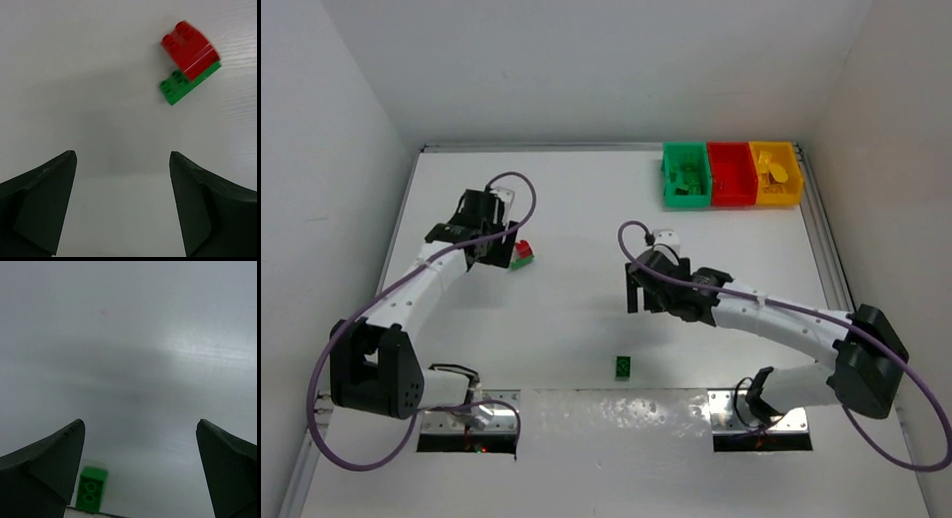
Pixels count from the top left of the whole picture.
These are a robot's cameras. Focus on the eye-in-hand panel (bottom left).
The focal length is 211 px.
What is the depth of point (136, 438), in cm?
26.3
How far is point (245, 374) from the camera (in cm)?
24.0
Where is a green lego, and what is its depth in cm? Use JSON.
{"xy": [91, 488], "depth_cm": 25.8}
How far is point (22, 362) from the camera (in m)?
0.261
